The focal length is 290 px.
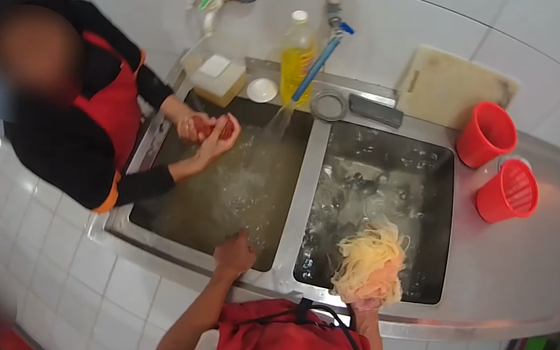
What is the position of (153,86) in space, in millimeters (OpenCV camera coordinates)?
(-339, -229, 699)

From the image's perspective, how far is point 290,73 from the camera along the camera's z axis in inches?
27.80

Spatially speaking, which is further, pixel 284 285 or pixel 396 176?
pixel 396 176

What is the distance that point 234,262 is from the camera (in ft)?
2.072

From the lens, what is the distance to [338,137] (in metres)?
1.001

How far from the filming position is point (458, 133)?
2.507ft

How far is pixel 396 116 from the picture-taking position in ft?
2.642

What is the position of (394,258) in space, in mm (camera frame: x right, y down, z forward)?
(235, 178, 553)

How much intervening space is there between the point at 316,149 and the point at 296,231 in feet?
0.730

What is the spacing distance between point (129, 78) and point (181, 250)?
1.388ft

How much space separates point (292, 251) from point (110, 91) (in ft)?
1.780

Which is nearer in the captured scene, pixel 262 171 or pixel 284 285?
pixel 284 285

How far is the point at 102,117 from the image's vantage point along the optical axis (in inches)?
20.32

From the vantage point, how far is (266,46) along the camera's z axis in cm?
79.3

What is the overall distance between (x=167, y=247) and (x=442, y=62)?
0.856 m

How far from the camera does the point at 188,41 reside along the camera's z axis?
857 millimetres

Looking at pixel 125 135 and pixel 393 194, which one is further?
pixel 393 194

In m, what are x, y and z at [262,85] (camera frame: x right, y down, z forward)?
(-0.051, -0.260, 0.825)

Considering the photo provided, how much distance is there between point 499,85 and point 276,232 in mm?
799

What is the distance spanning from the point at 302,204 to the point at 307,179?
2.61 inches

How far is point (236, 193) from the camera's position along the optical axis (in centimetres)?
89.4
